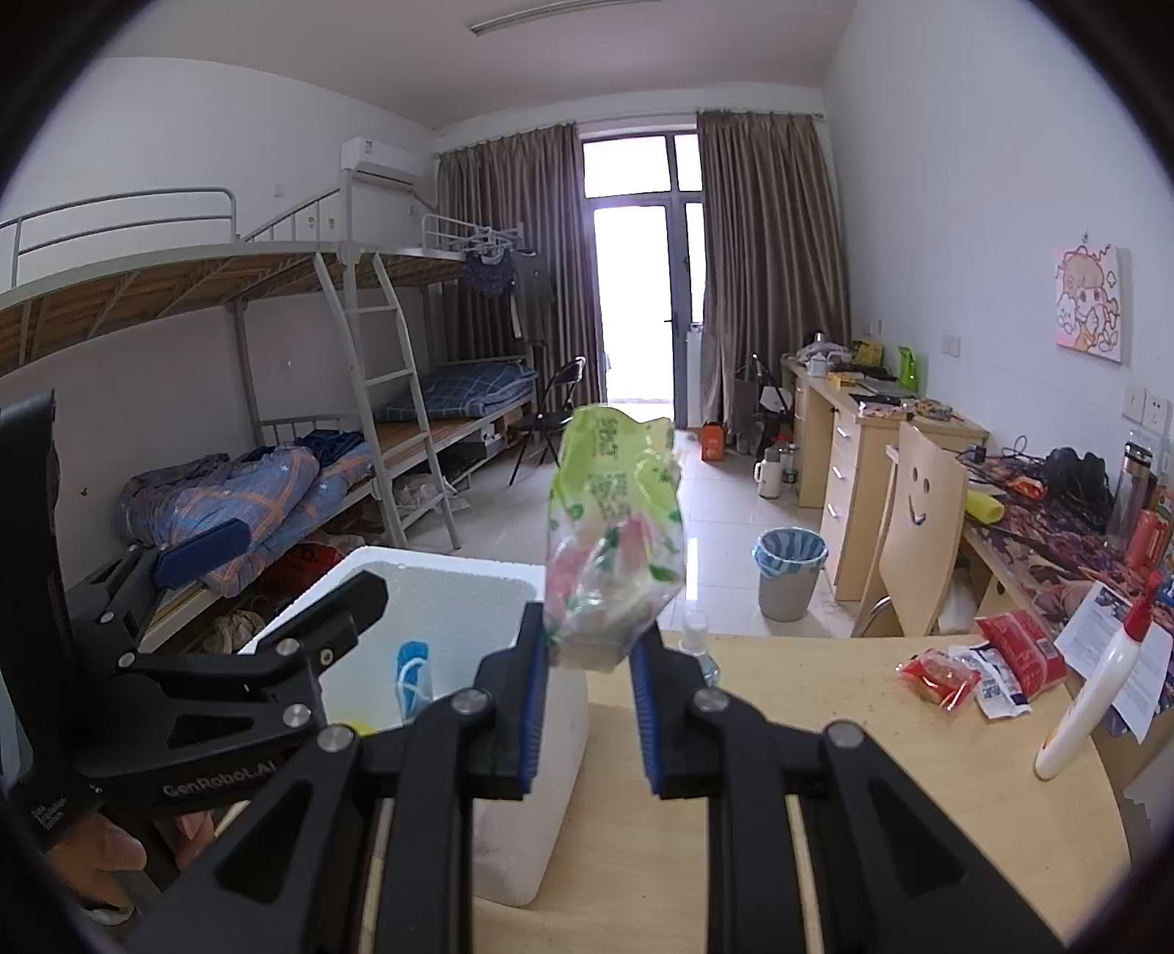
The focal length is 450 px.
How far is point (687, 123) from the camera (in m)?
2.510
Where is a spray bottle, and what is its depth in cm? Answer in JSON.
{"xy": [694, 635], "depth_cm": 27.0}
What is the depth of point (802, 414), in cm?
221.1
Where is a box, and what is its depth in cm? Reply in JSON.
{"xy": [411, 558], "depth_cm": 29.6}
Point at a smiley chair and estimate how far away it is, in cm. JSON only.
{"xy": [916, 528], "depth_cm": 75.2}
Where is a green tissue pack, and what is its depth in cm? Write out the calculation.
Position in the image: (613, 528)
Edge pixels: (547, 536), (685, 540)
Span in the image = √((685 - 547)² + (540 - 536)²) = 138 px
Physical span ≈ 3.4 cm
Depth = focal length × physical span / span in the image = 450 × 3.4 / 138 = 11.1 cm
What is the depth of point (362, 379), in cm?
152.5
